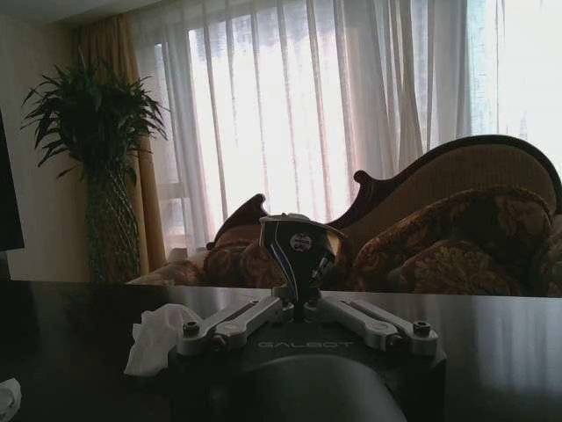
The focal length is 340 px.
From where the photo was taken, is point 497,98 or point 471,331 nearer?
point 471,331

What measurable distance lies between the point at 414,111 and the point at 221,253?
1.423m

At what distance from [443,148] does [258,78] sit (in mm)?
1385

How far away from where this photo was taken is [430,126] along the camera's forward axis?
205.9cm

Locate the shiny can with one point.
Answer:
(297, 242)

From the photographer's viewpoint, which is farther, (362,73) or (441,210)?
(362,73)

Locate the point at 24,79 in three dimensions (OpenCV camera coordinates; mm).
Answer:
(-1749, -928, 2356)

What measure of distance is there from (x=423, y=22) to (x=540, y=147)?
3.198ft

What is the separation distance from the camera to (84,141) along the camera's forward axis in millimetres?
1936

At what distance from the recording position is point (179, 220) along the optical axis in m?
2.754

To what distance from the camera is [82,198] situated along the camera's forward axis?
276.3 cm

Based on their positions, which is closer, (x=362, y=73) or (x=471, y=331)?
(x=471, y=331)

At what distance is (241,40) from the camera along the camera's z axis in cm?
238.7

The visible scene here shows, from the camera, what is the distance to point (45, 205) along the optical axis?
2480mm

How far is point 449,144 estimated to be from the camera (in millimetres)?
1496

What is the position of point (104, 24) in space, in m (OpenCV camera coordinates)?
(-1.302, -1.435, 2.577)

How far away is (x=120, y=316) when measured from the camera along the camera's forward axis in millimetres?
473

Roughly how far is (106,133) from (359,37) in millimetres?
1623
